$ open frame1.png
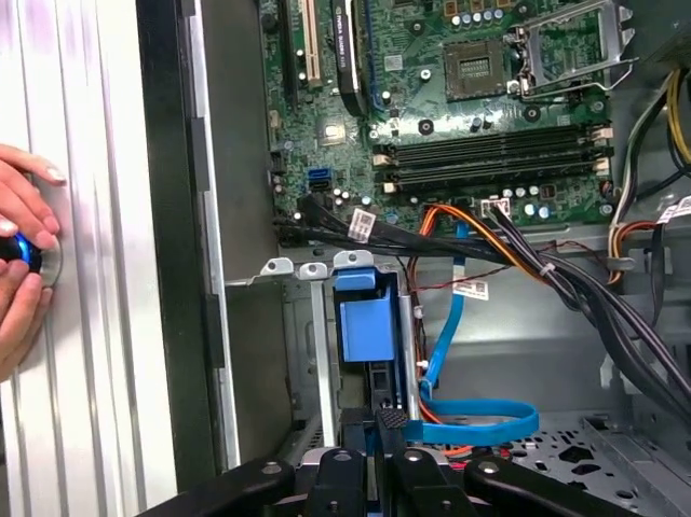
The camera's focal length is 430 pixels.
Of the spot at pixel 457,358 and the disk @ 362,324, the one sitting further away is the spot at pixel 457,358.
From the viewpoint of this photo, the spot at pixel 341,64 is 256mm away.
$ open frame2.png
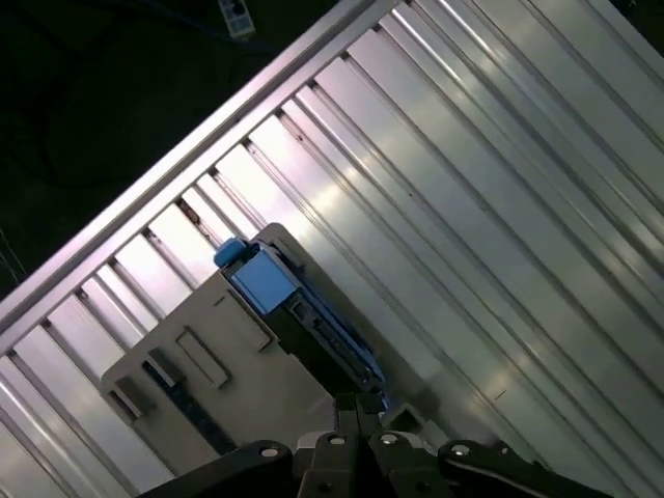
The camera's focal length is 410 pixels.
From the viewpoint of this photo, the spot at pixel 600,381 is 363mm away.
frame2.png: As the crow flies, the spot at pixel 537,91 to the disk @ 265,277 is 323mm.
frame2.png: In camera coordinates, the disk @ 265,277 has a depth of 205mm.
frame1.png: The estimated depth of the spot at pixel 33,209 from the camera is 365mm.
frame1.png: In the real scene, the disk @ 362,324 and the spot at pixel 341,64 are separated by 163mm, point to point.
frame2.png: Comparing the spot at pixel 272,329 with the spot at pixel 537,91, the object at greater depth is the spot at pixel 537,91.
